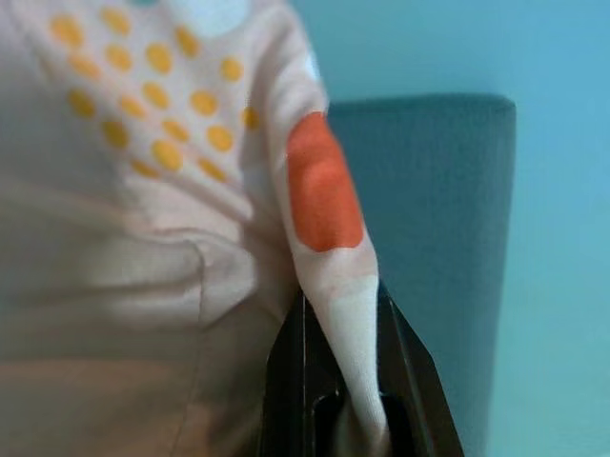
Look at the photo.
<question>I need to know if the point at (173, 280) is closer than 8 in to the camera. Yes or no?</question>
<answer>Yes.</answer>
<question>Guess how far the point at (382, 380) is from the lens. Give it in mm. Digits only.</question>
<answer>64</answer>
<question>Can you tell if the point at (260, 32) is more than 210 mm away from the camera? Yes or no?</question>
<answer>No.</answer>
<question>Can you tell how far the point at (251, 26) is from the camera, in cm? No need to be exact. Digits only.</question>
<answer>10</answer>
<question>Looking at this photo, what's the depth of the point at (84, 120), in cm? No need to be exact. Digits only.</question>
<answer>9</answer>
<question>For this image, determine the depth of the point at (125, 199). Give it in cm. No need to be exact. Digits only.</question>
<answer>10</answer>
